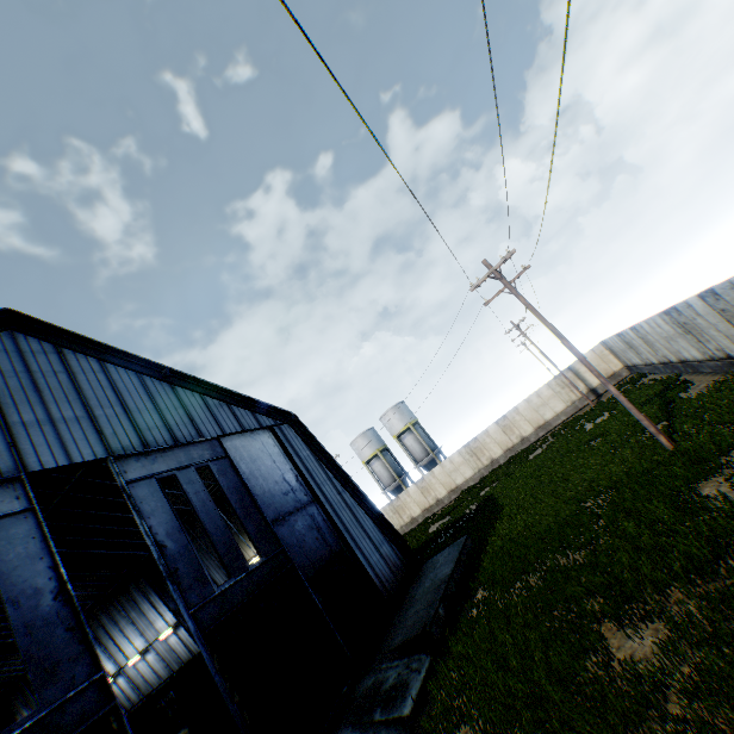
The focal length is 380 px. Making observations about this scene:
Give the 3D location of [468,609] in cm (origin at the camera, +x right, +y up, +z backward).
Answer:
(368, -884, -1386)

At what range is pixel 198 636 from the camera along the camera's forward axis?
10.7 m

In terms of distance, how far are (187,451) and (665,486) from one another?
1628 centimetres

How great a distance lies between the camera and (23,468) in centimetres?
1048

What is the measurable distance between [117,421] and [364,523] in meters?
12.8

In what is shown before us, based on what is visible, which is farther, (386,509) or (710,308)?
(386,509)

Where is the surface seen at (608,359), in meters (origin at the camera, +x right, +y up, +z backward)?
(21.74, 0.64, -34.68)

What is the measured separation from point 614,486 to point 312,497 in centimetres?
1285

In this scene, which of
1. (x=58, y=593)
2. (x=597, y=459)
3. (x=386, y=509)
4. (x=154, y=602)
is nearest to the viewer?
(x=58, y=593)

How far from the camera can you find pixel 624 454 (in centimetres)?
1547

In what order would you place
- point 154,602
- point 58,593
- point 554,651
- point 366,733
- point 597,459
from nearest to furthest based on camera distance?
1. point 554,651
2. point 58,593
3. point 366,733
4. point 597,459
5. point 154,602

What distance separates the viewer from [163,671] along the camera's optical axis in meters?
28.2

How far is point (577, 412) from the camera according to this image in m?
35.6

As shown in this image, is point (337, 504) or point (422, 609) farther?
point (337, 504)

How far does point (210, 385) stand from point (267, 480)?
17.8 ft

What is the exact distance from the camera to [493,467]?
1511 inches

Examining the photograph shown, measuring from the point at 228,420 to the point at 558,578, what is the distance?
47.6ft

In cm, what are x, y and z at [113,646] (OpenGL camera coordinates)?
(-1962, -2166, -2917)

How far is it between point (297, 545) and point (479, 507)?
16.1 m

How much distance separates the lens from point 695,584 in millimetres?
7526

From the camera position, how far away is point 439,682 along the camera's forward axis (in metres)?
10.6

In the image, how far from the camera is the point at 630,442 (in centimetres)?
1678

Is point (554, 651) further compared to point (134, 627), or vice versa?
point (134, 627)
